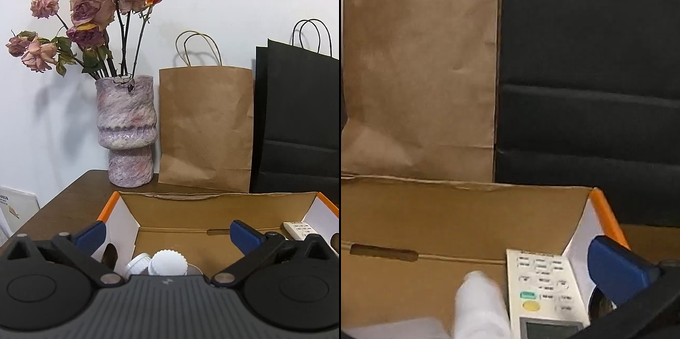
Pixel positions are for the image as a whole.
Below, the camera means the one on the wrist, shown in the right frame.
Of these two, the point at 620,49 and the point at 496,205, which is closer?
the point at 496,205

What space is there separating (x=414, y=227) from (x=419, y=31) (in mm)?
227

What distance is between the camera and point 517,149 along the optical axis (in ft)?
1.261

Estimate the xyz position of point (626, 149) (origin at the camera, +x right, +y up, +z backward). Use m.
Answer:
(0.113, 0.018, -0.366)

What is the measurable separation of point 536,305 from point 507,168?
0.187 metres

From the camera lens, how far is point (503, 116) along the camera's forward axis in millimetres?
376

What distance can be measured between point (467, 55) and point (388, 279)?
9.69 inches

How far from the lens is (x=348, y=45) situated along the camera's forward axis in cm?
44.9

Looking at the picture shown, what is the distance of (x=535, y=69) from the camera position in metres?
0.358

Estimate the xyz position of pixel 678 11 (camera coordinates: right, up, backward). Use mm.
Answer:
(159, 142, -316)

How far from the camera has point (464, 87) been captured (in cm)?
41.3

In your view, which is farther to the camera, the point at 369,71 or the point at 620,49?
the point at 369,71

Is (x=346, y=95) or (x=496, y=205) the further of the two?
(x=346, y=95)

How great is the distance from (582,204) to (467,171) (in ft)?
0.577

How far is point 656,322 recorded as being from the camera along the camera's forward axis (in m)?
0.071

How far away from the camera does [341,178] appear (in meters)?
0.289

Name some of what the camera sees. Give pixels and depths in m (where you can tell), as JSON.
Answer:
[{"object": "blurred white bottle", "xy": [480, 308]}, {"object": "box", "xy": [409, 213], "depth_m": 0.300}, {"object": "white remote", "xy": [543, 287], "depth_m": 0.246}]

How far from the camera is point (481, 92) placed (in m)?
0.414
